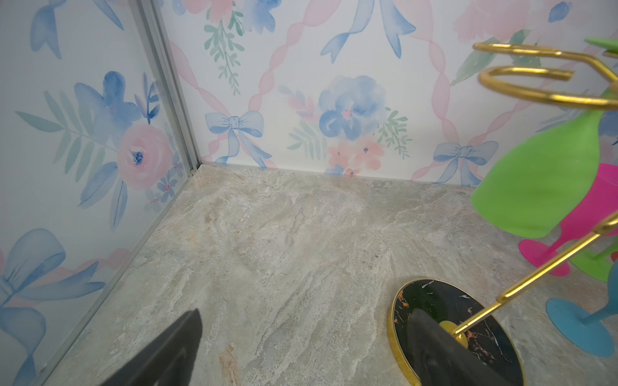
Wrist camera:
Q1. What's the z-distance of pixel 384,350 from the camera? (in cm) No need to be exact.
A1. about 28 cm

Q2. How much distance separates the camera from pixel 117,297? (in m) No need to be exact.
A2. about 0.31 m

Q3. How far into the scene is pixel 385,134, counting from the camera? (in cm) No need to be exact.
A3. about 52 cm

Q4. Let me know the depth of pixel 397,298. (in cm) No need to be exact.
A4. about 31 cm

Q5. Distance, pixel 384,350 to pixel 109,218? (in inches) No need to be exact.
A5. about 19 in

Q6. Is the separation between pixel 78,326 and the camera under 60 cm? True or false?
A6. true

